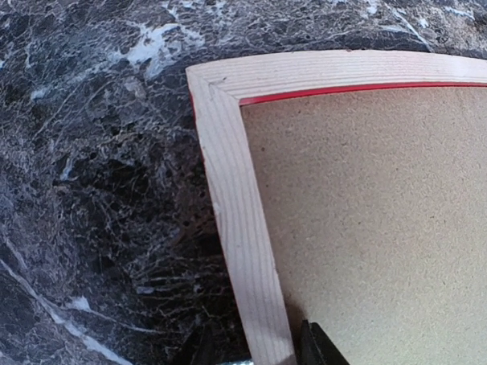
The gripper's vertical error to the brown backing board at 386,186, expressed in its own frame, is 46 millimeters up.
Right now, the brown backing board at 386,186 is 79 millimeters from the gripper tips.
